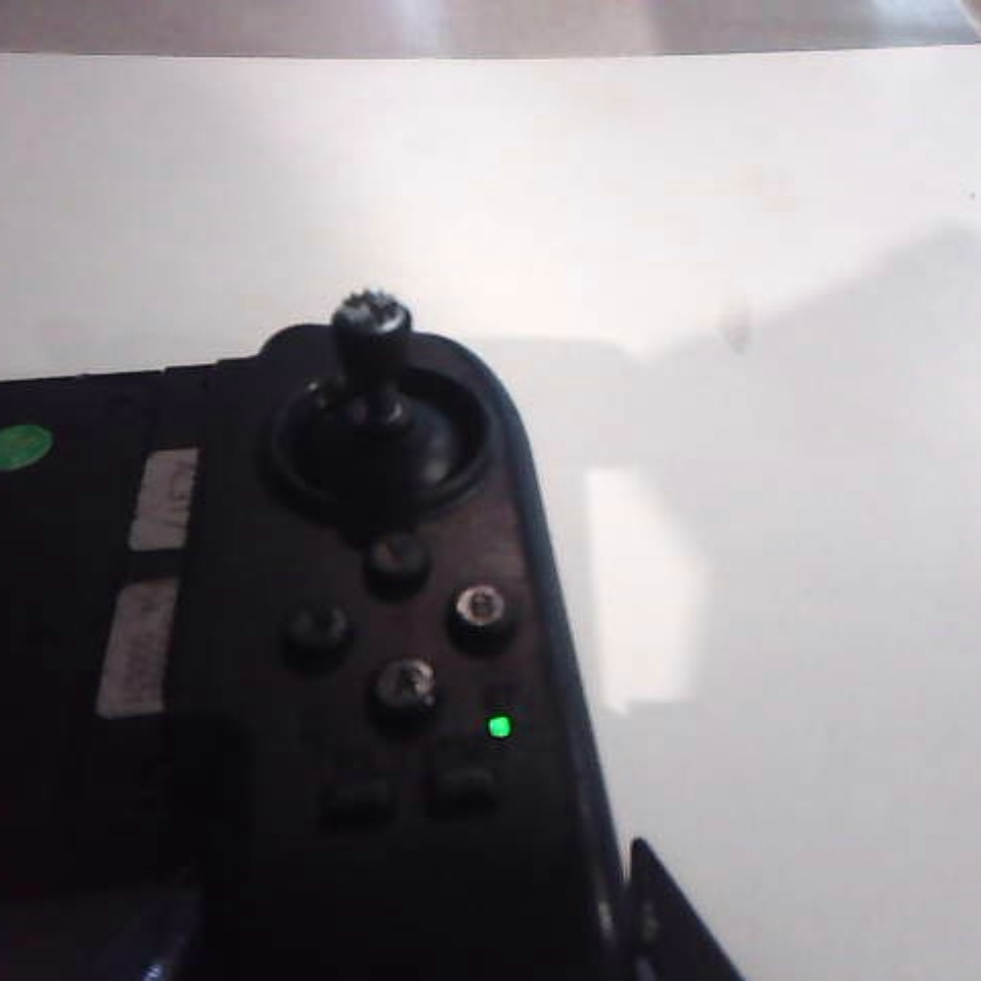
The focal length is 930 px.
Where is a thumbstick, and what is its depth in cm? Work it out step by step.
Pixel: (370, 325)
Edges: (370, 291), (370, 428)
Apparent span = 428 - 291 = 137 px
Actual span ~ 1.7 cm
Depth = focal length * actual span / apparent span = 930 * 1.7 / 137 = 11.5 cm
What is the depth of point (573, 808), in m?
0.085
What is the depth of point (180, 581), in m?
0.108
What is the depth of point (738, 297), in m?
0.208
